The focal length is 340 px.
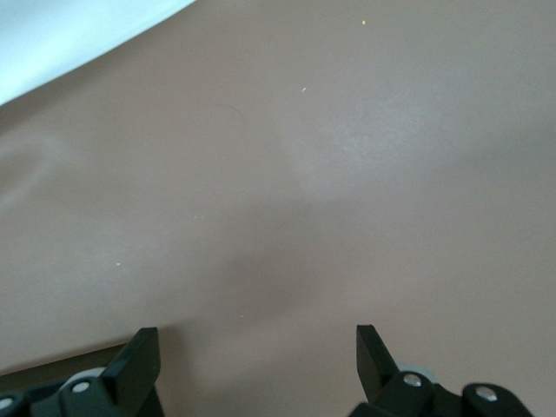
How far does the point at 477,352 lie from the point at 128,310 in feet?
1.651

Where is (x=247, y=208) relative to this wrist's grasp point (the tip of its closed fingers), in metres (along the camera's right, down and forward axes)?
(-0.035, -0.062, 0.307)

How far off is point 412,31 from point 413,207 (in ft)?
0.740

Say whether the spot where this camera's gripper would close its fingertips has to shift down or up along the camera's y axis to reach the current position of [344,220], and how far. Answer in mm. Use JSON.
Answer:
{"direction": "up", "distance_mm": 46}

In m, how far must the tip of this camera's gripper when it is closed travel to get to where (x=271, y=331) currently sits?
0.340

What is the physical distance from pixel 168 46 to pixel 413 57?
0.328 m

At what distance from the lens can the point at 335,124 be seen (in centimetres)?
44.7

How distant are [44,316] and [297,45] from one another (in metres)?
0.554

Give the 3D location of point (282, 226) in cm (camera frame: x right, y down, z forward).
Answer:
(0.4, 2.3, 46.7)

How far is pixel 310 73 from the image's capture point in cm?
44.4

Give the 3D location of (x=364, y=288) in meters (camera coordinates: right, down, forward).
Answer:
(0.116, 0.109, 0.463)

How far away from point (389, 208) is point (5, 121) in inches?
22.52

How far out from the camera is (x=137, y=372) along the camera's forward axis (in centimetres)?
12.7

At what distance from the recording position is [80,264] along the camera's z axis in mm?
506

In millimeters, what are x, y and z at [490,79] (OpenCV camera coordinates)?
(266, -165, 421)

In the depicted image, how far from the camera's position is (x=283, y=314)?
0.479 metres

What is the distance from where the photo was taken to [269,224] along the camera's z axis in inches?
18.47

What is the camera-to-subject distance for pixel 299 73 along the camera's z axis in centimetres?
44.6

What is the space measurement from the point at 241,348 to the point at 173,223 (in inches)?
8.20

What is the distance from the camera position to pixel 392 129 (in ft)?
1.443

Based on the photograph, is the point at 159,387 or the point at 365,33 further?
the point at 159,387

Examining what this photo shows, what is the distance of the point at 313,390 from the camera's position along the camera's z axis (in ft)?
1.593

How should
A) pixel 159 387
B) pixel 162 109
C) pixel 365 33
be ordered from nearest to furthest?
pixel 365 33 → pixel 162 109 → pixel 159 387

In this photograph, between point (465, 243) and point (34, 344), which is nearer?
point (465, 243)

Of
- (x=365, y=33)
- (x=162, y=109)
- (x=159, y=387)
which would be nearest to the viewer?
(x=365, y=33)

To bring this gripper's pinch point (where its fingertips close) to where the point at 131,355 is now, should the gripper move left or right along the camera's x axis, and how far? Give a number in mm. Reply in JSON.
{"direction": "left", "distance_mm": 44}
